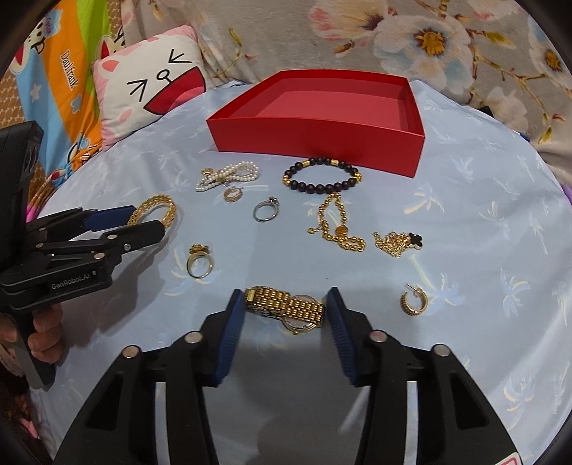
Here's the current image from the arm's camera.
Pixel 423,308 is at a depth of 112 millimeters.
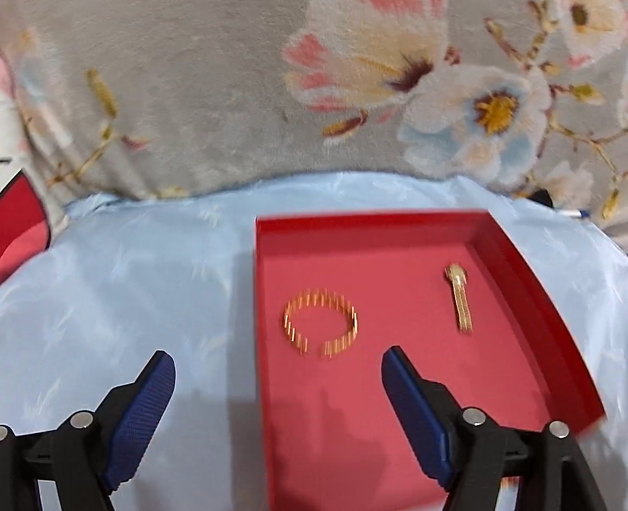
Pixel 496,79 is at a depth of 302 millimeters.
